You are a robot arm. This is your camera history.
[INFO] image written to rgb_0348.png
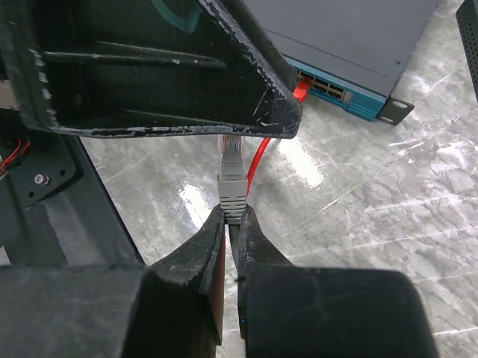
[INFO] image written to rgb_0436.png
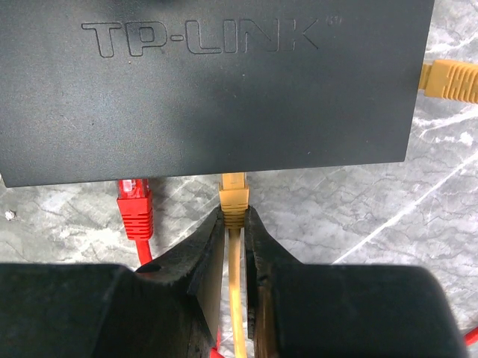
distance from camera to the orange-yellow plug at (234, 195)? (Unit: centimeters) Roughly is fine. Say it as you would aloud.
thirteen centimetres

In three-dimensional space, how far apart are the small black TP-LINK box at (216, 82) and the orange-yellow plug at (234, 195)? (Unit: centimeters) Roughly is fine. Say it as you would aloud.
five centimetres

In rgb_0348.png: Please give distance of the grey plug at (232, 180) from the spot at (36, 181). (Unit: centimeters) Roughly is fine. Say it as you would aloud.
twenty-seven centimetres

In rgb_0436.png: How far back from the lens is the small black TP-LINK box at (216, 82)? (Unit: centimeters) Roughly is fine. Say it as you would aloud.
ten centimetres

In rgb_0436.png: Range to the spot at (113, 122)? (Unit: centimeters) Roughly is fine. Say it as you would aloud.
ten centimetres

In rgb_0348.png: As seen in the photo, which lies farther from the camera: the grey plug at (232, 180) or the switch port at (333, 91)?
the switch port

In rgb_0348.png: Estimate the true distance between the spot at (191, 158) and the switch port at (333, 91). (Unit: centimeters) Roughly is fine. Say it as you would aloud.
fifteen centimetres

